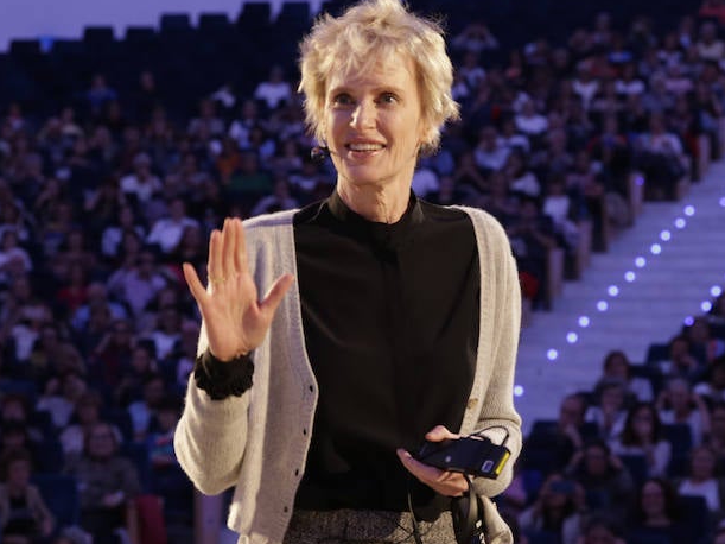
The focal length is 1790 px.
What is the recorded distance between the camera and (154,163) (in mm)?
11264

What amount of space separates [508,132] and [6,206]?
2995 millimetres

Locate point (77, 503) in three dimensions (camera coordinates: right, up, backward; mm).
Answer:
(-1106, -897, -6974)

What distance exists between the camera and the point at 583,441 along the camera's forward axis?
702cm

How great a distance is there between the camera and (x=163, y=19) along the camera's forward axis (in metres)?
14.9

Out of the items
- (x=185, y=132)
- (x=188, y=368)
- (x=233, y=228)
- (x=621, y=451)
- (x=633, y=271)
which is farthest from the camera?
(x=185, y=132)

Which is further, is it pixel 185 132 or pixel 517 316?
pixel 185 132

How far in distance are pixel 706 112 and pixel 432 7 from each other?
3.44 meters

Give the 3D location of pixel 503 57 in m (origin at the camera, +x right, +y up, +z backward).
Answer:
(1.03, 1.56, -13.01)

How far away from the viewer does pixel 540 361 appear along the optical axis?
9.04 m

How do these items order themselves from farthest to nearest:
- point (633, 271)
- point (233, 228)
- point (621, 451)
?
point (633, 271) > point (621, 451) > point (233, 228)

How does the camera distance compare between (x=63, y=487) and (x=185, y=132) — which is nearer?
(x=63, y=487)

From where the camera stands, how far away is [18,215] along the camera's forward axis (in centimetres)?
1026

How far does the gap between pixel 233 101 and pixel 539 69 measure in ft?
7.37

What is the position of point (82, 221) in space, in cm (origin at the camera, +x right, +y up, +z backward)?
(-162, 29, -1039)

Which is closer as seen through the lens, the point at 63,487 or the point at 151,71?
the point at 63,487

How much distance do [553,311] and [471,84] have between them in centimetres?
295

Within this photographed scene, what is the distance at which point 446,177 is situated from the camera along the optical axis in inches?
400

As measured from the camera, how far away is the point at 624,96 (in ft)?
37.4

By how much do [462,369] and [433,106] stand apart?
0.30 meters

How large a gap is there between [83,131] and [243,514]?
10.2 m

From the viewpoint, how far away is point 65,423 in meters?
7.79

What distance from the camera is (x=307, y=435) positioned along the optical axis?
1.95 m
